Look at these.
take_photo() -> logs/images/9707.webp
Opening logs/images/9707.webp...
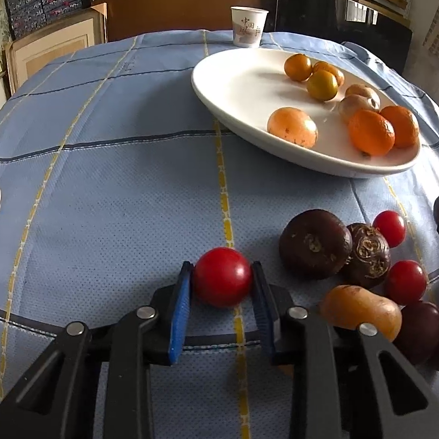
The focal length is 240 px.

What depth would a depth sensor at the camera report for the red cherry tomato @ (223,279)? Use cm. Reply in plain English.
The red cherry tomato @ (223,279) sits about 10.3cm away.

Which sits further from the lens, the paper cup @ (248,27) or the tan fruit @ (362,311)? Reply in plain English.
The paper cup lies farther out.

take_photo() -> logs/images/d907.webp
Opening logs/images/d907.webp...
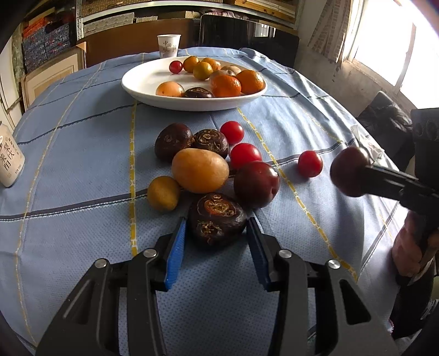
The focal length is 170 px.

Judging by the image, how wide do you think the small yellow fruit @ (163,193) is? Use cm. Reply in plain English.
2.7cm wide.

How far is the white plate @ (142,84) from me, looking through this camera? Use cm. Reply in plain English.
Looks like 25.0cm.

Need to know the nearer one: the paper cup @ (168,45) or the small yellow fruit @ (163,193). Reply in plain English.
the small yellow fruit

